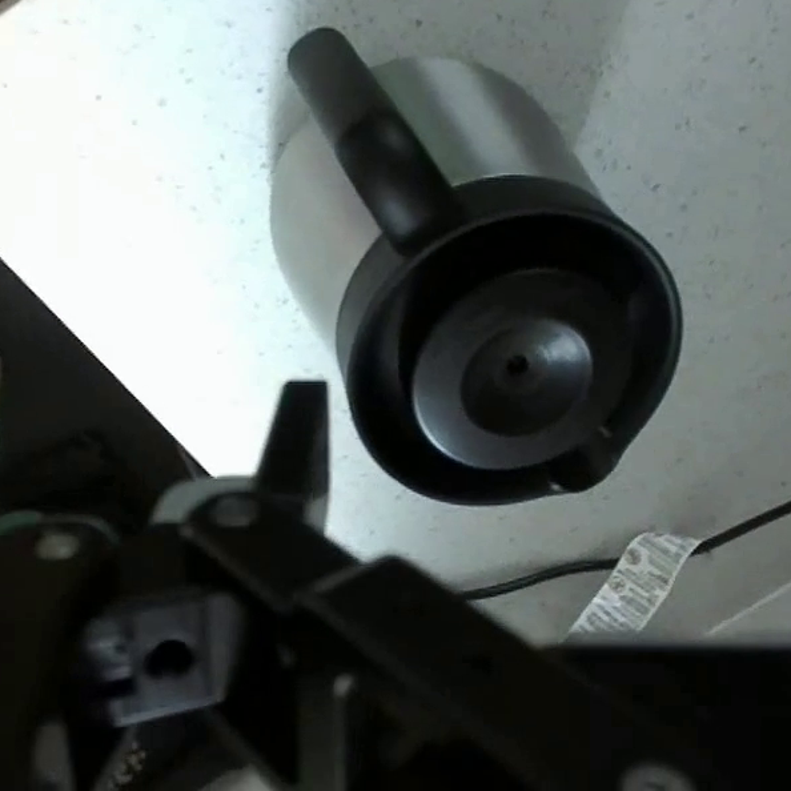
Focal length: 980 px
1. In image coordinates where x increases rightward, what sign, positive or negative, does the horizontal displacement from the white tag located at (626, 602) to the dark handle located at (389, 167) have?
negative
2. If crop_x is updated from the white tag located at (626, 602)'s center x to the dark handle's center x, does the crop move toward the left or right?
left
3. If a fog effect that thickens with distance were added to this image, which of the dark handle or the white tag located at (626, 602) would look more washed out?
the white tag
4. With two side-by-side cameras at this spot, which would have the bigger pixel offset between views: the white tag located at (626, 602) or the dark handle?
the dark handle
